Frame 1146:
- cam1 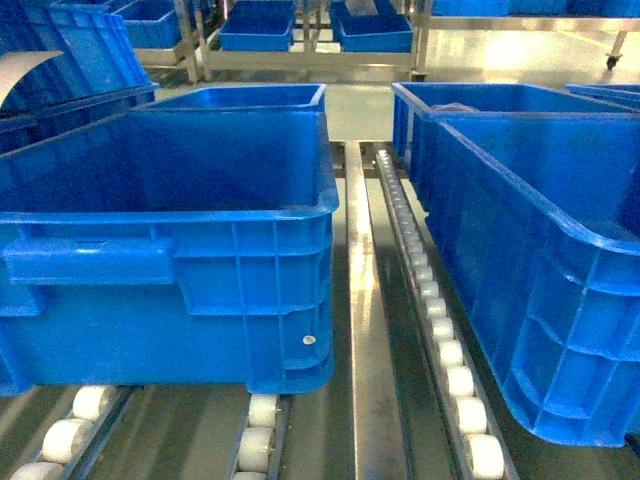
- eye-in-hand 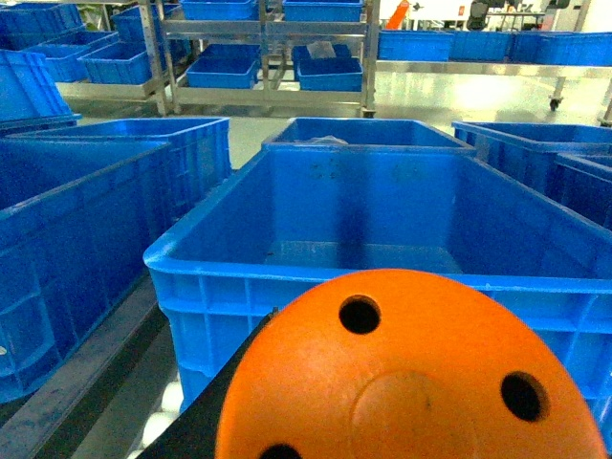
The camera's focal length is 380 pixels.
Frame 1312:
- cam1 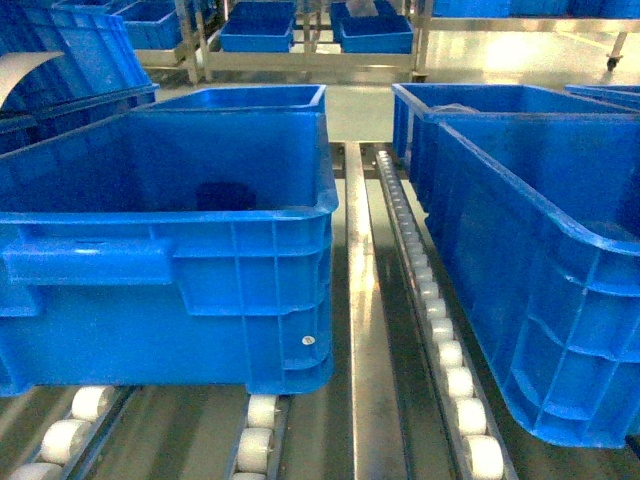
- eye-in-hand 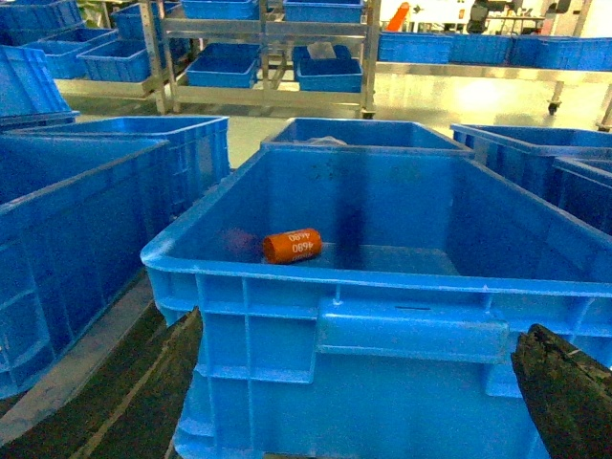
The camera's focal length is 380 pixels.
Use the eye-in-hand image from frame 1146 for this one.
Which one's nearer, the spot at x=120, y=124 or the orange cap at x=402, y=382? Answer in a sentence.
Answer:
The orange cap at x=402, y=382 is the nearer one.
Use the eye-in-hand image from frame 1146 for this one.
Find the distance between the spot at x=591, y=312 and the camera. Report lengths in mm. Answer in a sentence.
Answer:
The camera is 211 mm from the spot at x=591, y=312.
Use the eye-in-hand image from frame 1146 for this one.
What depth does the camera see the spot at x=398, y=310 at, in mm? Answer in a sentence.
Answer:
That's 76 mm.
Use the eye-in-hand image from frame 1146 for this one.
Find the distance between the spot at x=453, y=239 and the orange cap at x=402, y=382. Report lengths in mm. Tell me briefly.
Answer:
Just about 576 mm.
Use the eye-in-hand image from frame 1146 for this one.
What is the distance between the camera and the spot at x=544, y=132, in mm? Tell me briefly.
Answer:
1016 mm from the camera.
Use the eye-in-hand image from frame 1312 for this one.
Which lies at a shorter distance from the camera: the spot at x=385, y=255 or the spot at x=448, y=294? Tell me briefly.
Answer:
Should be the spot at x=448, y=294.
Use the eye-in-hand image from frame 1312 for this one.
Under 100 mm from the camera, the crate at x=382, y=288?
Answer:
No.
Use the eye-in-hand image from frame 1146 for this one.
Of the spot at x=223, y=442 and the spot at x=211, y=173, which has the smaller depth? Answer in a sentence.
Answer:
It looks like the spot at x=223, y=442 is nearer.
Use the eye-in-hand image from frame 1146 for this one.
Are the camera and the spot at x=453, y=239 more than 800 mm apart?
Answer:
No.
